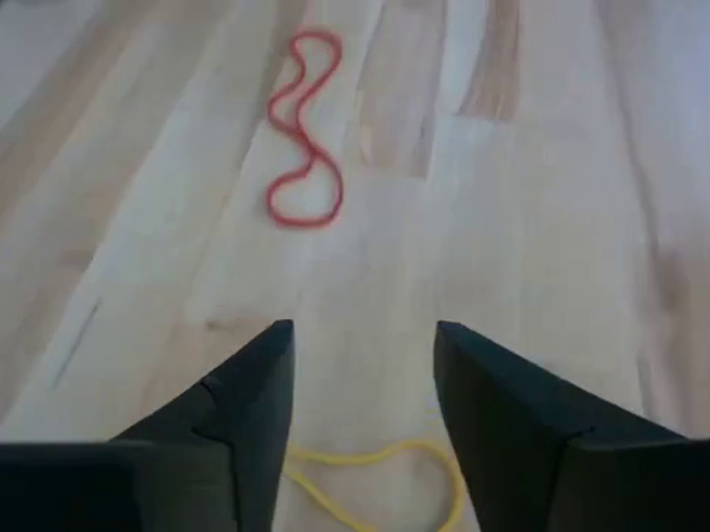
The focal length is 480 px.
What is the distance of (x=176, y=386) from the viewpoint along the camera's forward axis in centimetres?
17.0

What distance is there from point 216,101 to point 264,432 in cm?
21.6

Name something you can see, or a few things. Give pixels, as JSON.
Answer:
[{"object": "yellow band", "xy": [373, 473]}]

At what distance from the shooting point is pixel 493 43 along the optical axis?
28.7 cm

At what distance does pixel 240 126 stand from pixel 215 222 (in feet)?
0.196

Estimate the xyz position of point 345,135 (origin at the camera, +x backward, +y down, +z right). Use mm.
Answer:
(-240, -65, -5)

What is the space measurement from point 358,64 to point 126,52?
0.131 meters

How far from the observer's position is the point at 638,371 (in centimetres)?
18.6

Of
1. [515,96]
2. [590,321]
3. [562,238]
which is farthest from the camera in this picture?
[515,96]

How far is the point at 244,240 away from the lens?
20.4 cm

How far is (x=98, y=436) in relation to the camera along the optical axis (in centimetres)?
15.9

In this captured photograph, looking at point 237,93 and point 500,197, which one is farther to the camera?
point 237,93

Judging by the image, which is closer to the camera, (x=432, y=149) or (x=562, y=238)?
(x=562, y=238)

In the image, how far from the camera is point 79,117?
0.773 feet

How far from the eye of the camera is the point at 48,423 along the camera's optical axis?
0.525 feet

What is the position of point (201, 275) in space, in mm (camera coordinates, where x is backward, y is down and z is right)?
(-194, 4, -63)

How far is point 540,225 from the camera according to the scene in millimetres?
219

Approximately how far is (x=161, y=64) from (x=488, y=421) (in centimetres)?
26.0
